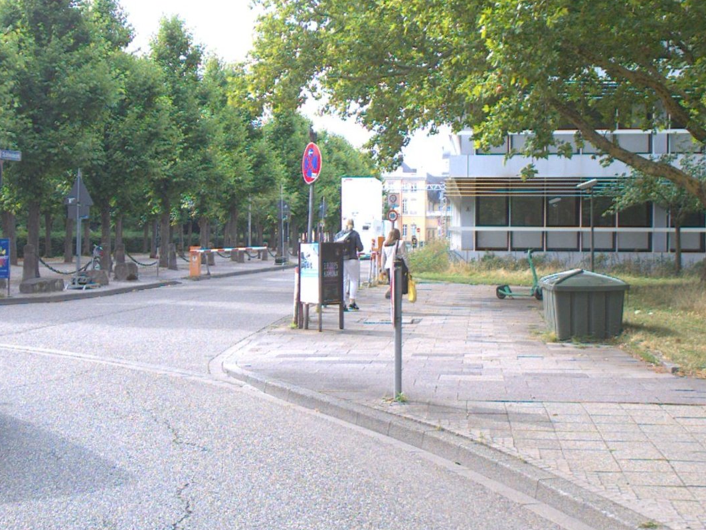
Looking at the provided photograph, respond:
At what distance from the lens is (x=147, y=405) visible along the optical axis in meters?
9.24

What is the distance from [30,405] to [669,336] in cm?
790

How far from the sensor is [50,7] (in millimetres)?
31684

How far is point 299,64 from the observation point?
2540 centimetres

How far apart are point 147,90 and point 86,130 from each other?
5688mm

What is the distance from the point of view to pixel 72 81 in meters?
30.8

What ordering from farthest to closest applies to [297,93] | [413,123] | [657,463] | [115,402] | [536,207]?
[536,207]
[413,123]
[297,93]
[115,402]
[657,463]

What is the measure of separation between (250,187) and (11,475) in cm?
5271

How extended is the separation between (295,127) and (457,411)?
2549 inches

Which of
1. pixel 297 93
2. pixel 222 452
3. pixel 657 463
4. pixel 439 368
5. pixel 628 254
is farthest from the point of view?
pixel 628 254

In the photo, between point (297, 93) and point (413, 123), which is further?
point (413, 123)

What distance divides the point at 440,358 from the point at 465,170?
31772mm

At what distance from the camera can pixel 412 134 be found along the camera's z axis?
3078 centimetres

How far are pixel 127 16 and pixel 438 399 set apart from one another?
33157 mm

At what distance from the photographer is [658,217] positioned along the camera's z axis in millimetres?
43099

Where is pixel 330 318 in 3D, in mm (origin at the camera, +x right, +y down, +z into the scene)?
(-392, 876, 18327)

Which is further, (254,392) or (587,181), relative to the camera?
(587,181)

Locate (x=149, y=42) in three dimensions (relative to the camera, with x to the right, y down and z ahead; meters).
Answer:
(-8.86, -9.18, 45.96)

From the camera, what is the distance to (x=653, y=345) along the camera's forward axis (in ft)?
40.5

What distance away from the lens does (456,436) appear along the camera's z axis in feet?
24.4

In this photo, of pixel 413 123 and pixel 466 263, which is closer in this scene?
pixel 413 123

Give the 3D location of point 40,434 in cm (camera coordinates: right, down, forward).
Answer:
(-233, 120, 794)

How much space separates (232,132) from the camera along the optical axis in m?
52.3
